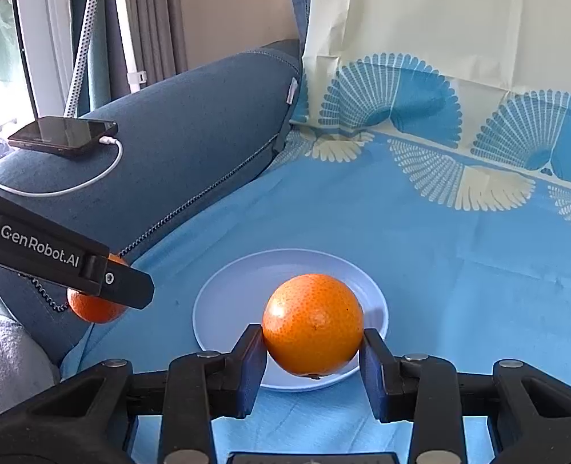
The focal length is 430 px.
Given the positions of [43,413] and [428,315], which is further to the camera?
[428,315]

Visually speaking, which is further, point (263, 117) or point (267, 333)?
point (263, 117)

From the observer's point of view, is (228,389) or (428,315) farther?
(428,315)

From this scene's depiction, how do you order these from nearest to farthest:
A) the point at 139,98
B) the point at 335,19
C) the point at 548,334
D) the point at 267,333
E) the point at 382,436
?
the point at 267,333 < the point at 382,436 < the point at 548,334 < the point at 139,98 < the point at 335,19

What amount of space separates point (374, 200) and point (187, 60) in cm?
81.9

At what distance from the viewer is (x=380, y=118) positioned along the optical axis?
0.725 m

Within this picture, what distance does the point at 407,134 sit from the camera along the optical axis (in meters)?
0.720

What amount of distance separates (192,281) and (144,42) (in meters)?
0.784

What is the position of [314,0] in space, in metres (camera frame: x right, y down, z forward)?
(0.048, -0.439, 0.730)

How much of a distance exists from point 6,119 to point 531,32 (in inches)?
98.85

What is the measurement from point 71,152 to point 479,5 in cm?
64.6

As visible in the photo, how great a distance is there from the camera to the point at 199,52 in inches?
44.19

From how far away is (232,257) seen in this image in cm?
53.0

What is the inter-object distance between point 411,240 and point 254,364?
46.3 centimetres

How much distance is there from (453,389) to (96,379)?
2.99 inches

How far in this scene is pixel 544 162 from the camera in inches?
24.67

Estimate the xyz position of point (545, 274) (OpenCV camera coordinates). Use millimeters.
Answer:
(327, 53, 468)

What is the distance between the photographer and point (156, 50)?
40.76 inches

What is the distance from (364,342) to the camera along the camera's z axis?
0.407ft

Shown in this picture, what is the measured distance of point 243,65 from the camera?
28.83 inches

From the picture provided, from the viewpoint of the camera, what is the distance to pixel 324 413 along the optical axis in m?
0.347

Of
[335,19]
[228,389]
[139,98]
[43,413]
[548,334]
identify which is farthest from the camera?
[335,19]

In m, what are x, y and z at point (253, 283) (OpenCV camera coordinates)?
(-0.036, 0.057, 0.474)
